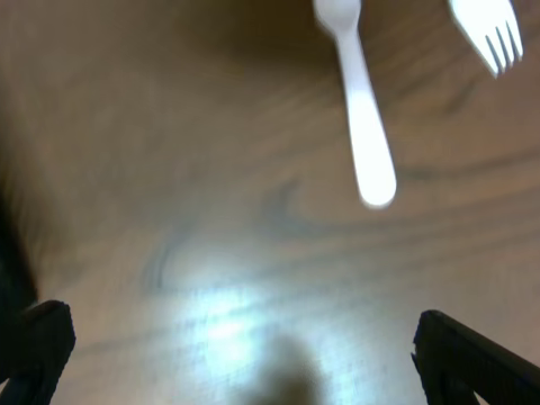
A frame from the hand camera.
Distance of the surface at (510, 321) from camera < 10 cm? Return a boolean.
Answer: false
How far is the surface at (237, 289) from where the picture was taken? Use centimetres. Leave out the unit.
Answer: 24.4
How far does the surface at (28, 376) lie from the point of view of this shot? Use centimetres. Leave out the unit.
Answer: 7.6
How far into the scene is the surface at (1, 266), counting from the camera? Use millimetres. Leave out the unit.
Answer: 222
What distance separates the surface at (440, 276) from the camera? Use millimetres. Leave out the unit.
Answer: 237
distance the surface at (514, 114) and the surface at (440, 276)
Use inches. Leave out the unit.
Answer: 4.1
